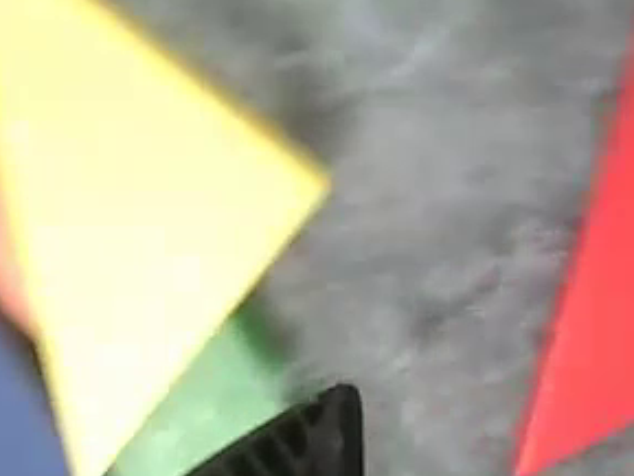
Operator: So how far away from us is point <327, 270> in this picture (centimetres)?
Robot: 17.8 cm
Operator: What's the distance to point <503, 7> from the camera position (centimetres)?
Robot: 16.0 cm
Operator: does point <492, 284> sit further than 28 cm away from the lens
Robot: no
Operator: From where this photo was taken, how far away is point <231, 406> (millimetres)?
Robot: 178 mm
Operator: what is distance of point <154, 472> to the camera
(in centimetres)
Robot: 18.4 cm
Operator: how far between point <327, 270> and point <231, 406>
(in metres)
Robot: 0.030 m
